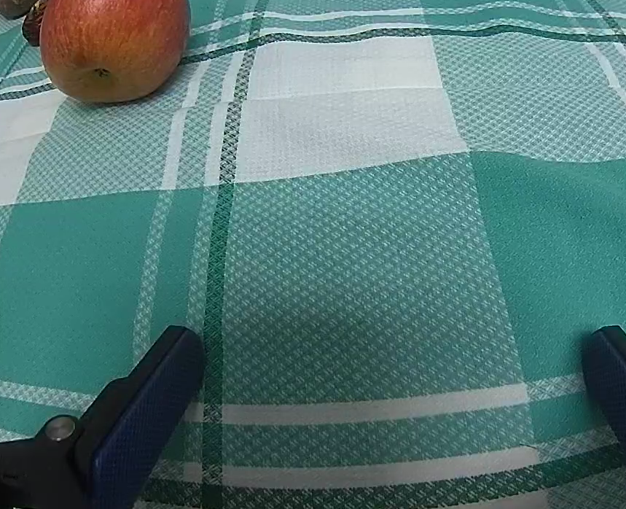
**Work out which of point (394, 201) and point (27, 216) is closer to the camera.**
point (394, 201)

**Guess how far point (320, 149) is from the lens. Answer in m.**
0.147

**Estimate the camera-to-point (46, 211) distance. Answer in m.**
0.155

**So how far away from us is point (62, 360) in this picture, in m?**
0.123

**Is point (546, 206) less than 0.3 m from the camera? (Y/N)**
Y

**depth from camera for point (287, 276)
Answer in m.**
0.126

